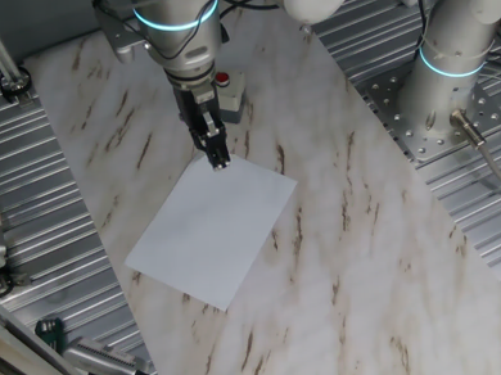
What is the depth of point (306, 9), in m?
0.64
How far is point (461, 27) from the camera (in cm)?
98.8
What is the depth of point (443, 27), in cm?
101.0
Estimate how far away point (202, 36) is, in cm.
71.5
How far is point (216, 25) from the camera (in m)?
0.73
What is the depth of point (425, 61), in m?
1.10
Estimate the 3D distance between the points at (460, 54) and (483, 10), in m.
0.10
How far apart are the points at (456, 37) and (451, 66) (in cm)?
6.7
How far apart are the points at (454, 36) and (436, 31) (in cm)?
3.6
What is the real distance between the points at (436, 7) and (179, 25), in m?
0.52
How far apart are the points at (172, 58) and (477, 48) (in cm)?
56.0
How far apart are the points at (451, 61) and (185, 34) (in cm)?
54.1
